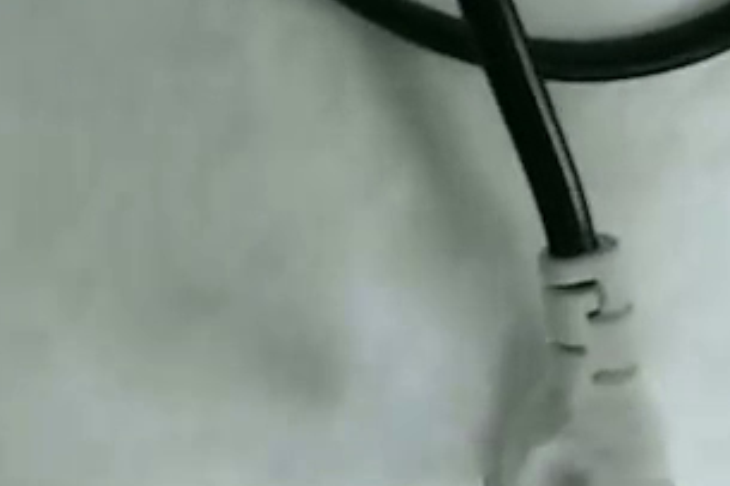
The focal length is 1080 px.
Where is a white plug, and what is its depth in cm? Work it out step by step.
Location: (578, 468)
Opposite edges: (499, 443), (651, 408)
Size in pixels = sqrt((651 - 499)^2 + (443 - 408)^2) = 156 px
Physical size: about 2.0 cm
Depth = focal length * physical size / size in pixels = 1080 * 2.0 / 156 = 13.8 cm
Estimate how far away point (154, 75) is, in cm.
12.1
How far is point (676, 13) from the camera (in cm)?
12.3
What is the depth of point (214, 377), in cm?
13.4
